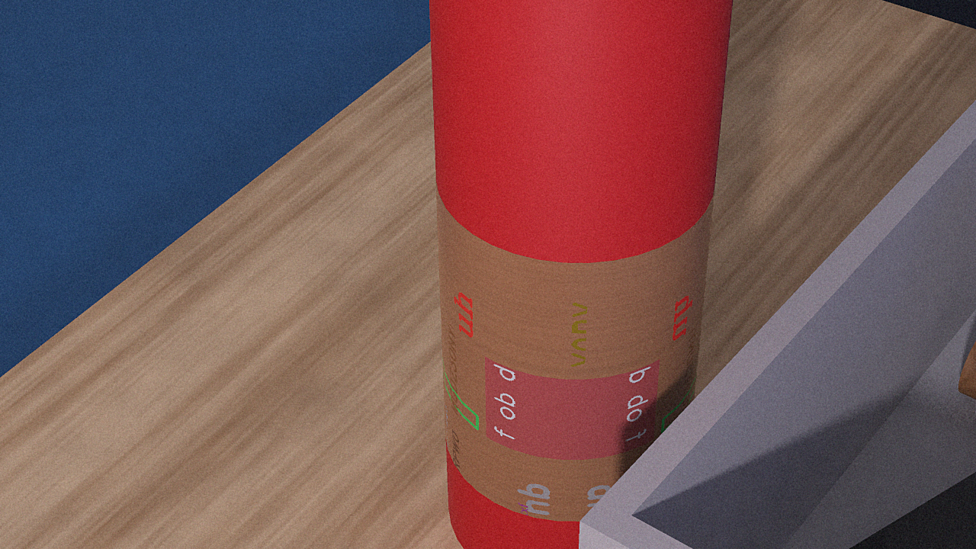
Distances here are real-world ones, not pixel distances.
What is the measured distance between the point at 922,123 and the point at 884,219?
0.265 meters

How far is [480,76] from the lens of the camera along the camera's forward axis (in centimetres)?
46.7

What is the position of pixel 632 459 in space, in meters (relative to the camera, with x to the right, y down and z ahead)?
(0.048, 0.062, 0.558)

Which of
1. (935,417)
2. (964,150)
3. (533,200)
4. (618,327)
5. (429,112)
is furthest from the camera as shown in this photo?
(429,112)

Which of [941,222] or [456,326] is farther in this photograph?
[941,222]

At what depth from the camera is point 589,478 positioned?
55.8 cm

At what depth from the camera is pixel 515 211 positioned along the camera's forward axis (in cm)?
48.9

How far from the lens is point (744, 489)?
0.543 m

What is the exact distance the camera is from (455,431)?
1.898ft

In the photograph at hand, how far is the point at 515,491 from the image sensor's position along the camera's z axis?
568mm

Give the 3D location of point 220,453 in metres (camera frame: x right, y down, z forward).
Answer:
(-0.104, 0.069, 0.652)

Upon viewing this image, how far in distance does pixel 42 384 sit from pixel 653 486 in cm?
30.8

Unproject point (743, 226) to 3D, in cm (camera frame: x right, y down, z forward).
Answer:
(11.5, -2.1, 75.5)

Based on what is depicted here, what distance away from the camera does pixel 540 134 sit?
0.468 m

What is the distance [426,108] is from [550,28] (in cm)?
38.4

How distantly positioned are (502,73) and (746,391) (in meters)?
0.125

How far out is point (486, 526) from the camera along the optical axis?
23.22 inches

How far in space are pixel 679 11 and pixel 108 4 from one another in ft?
5.980

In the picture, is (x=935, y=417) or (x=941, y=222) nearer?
(x=941, y=222)

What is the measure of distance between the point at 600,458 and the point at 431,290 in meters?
0.190

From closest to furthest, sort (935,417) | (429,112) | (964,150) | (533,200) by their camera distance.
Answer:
(533,200) → (964,150) → (935,417) → (429,112)

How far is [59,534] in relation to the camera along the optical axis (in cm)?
62.1

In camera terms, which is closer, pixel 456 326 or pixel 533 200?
pixel 533 200
